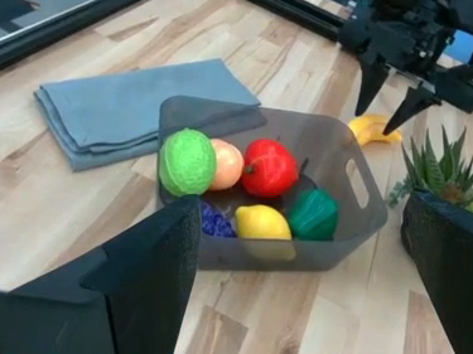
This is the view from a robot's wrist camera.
Direction check: does moving the light green toy fruit located at <188, 153> to the yellow banana located at <367, 126> mean going left or right in the image? right
to bring the yellow banana located at <367, 126> to the light green toy fruit located at <188, 153>, closer to camera or farther from camera? closer
